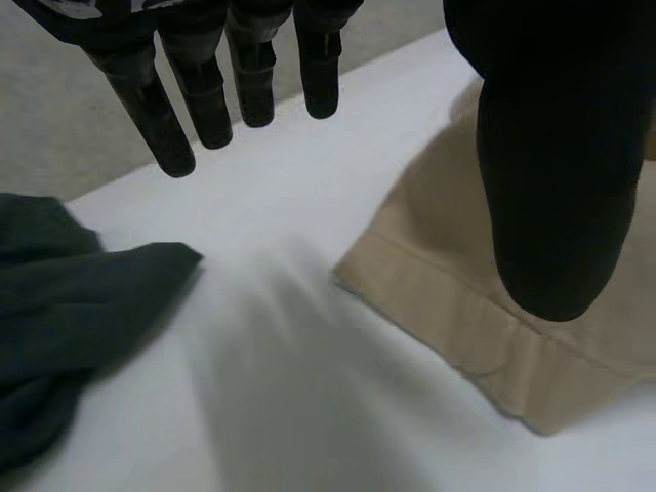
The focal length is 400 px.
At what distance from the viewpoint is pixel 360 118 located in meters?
0.467

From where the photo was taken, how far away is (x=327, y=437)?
15.9 cm

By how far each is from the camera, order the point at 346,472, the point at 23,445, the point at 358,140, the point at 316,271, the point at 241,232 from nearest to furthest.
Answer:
the point at 346,472 → the point at 23,445 → the point at 316,271 → the point at 241,232 → the point at 358,140

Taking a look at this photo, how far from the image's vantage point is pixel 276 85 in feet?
2.229

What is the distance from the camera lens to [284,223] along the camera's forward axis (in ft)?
1.027

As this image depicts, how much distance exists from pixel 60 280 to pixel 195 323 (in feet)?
0.286

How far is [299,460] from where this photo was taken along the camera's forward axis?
15.4cm

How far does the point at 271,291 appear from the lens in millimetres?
247

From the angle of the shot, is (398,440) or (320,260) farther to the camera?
(320,260)

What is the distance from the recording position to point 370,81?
23.76 inches

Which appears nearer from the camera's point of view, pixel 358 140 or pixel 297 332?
pixel 297 332

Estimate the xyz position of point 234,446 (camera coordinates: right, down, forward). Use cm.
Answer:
(-4.0, 8.2, 16.7)

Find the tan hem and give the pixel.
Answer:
[461, 297]

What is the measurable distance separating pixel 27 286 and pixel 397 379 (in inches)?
8.97

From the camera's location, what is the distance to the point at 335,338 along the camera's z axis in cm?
20.0

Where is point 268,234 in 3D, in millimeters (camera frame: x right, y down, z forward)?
(-46, -12, 307)

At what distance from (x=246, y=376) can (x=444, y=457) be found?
0.099 m

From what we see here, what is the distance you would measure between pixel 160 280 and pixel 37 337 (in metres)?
0.068
